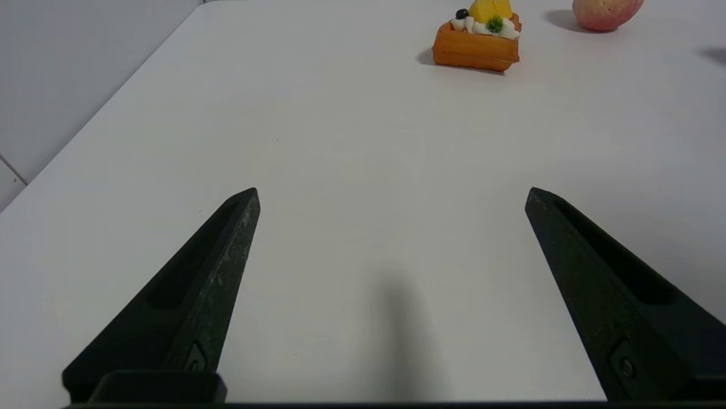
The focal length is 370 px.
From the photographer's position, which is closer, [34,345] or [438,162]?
[34,345]

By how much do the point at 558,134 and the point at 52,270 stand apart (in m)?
0.367

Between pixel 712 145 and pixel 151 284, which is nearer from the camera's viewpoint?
pixel 151 284

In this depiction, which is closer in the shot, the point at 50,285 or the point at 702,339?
the point at 702,339

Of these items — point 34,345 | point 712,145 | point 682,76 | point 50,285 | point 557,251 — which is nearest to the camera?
point 557,251

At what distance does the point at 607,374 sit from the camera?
81mm

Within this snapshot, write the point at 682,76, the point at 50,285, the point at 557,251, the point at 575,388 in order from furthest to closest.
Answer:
the point at 682,76, the point at 50,285, the point at 575,388, the point at 557,251

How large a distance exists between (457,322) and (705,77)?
37.9 cm

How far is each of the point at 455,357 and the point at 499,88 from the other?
26.6 cm

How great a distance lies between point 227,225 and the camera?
98 millimetres

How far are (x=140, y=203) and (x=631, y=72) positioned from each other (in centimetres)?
46.0

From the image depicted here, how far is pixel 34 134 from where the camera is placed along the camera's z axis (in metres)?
0.278

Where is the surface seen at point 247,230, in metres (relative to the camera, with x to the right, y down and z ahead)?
(-0.033, 0.009, 0.107)

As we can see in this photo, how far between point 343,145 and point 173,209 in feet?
0.433

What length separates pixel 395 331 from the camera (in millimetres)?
186

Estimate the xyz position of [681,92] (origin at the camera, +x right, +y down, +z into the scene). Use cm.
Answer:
(29.9, -10.2, 33.7)

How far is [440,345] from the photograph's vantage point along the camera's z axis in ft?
0.590

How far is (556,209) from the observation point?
104 millimetres

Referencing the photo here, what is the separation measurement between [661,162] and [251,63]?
1.269 feet

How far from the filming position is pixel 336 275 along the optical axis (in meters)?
0.210

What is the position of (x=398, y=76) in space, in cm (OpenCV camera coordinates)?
(4.0, -12.6, 36.9)

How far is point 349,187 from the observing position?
0.259m

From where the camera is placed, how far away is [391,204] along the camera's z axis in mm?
247
